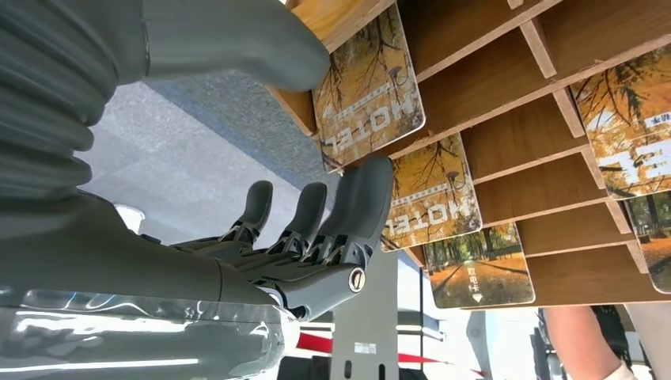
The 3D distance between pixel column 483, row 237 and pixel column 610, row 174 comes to 8.5 cm.
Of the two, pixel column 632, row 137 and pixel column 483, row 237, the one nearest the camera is pixel column 632, row 137.
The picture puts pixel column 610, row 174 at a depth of 12.7 cm.
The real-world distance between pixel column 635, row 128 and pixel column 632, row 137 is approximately 0.3 cm.
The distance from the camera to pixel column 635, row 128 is 12.2 cm.
